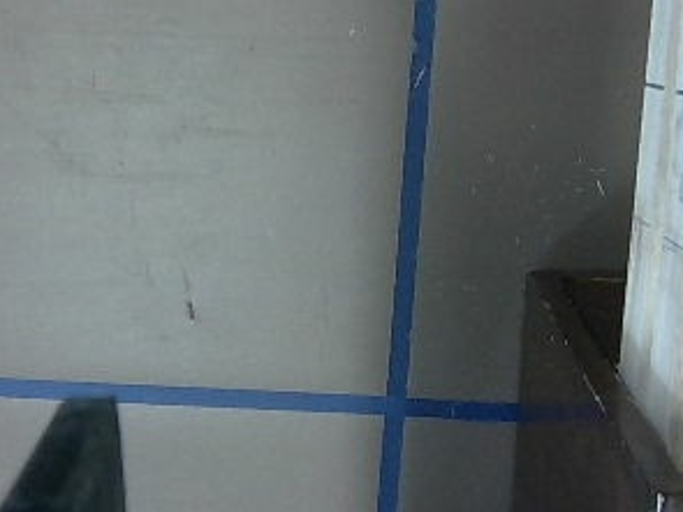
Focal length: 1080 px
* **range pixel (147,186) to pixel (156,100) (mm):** 41
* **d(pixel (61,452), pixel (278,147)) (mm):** 381
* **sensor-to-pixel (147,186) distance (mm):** 509
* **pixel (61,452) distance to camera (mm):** 130
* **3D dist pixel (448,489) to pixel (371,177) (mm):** 164
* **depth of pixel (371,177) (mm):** 508
